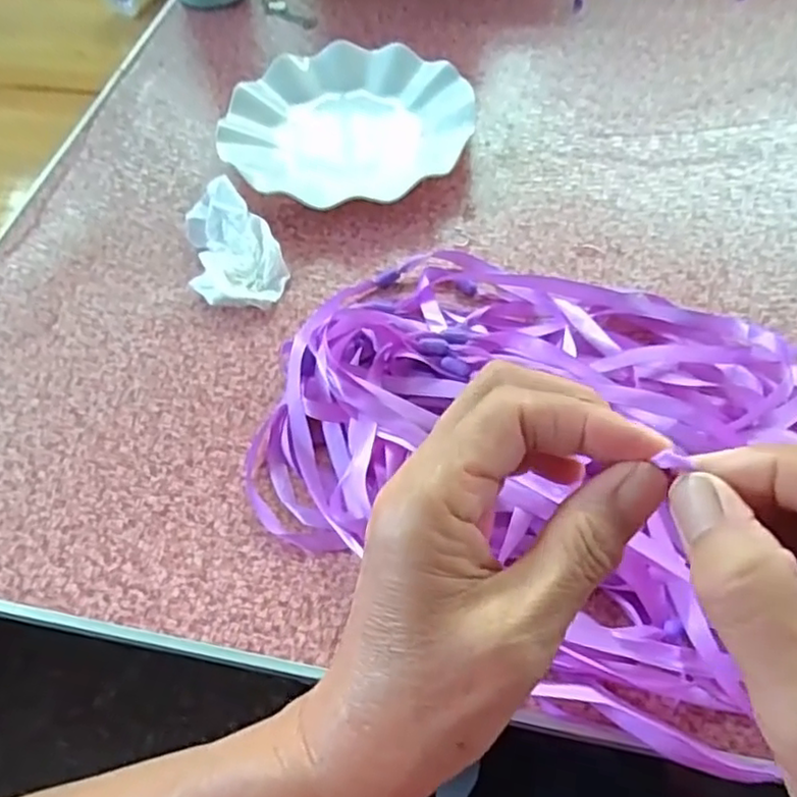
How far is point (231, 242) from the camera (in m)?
0.430
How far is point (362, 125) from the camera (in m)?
0.498
